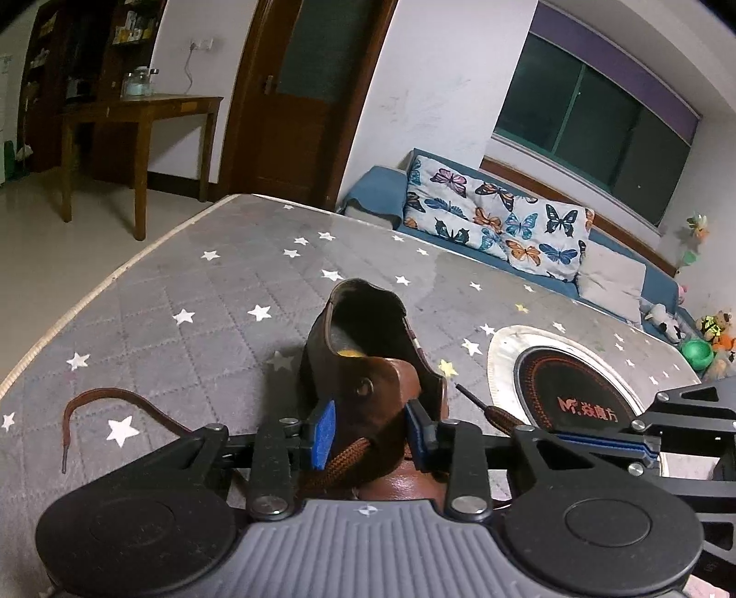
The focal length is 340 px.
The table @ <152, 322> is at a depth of 27.1 centimeters.
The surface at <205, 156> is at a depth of 194.7 centimeters.
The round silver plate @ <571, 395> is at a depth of 37.1 centimeters.
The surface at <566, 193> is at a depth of 224.9 centimeters.
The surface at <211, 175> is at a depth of 204.4 centimeters.
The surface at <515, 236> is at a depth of 174.9 centimeters.
